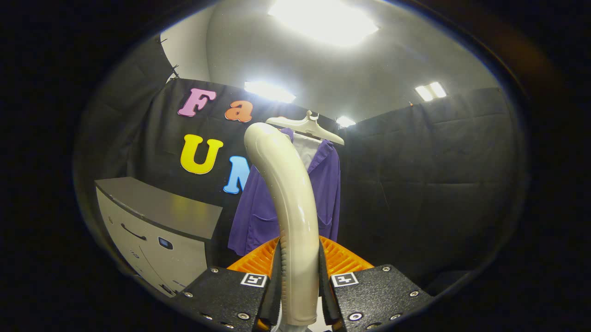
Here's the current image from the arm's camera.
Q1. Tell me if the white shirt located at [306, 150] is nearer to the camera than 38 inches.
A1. Yes

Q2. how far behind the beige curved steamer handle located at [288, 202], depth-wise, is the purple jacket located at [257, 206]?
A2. Roughly 15.4 inches farther from the camera.

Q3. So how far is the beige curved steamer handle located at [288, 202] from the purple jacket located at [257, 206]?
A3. approx 16.9 inches

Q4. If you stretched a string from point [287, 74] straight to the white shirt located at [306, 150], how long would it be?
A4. Straight line: 94.7 inches.

